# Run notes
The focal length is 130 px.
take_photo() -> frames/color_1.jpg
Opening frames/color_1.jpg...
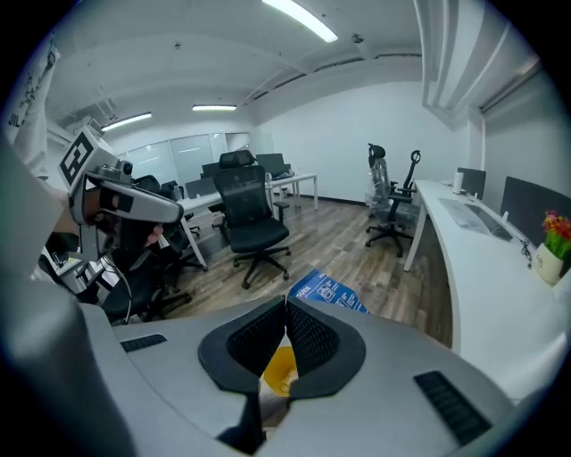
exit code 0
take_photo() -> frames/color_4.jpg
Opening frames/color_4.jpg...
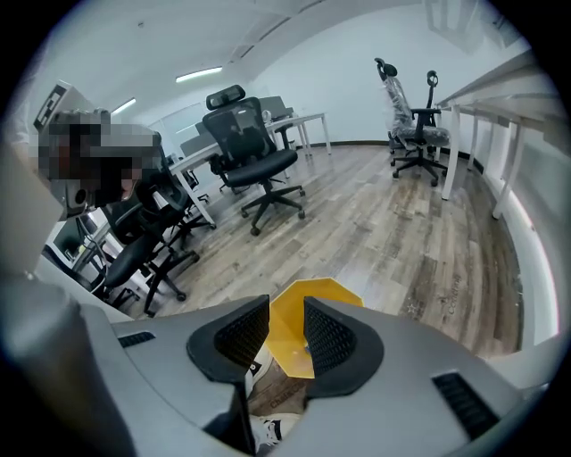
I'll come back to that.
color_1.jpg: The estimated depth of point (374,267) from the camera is 1.16 m.
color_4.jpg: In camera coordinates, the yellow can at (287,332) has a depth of 0.34 m.
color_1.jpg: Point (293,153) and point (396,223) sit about 3.02 m from each other.
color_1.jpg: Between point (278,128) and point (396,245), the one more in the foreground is point (396,245).
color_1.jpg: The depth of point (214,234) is 2.30 m.
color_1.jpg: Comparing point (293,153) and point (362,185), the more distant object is point (293,153).
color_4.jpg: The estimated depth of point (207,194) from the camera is 2.67 m.
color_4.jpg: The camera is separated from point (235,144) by 1.00 m.
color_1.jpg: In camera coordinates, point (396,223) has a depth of 1.23 m.
